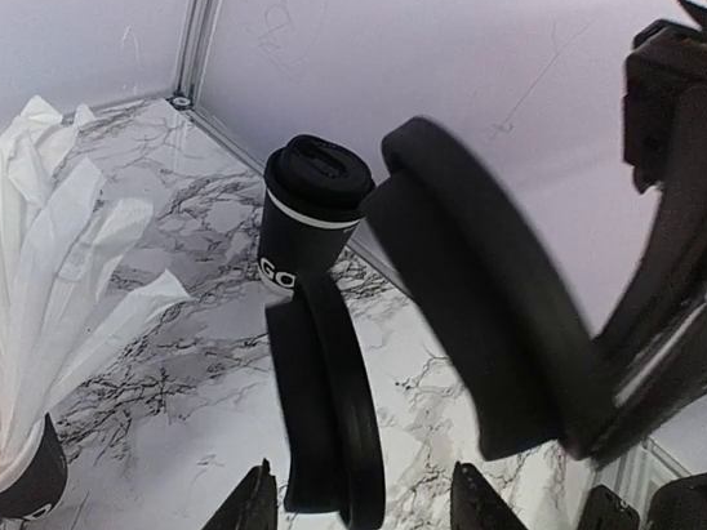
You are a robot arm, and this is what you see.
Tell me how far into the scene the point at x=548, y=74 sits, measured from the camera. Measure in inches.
Close to 13.4 in.
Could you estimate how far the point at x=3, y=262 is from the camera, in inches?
4.7 in or so.
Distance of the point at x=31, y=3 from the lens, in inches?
It's roughly 13.3 in from the lens.
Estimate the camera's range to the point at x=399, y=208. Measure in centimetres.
Approximately 7.3 cm.
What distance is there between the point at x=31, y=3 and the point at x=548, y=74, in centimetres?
Around 55.5 cm, point to point.
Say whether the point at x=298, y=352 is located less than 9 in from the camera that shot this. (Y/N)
Y
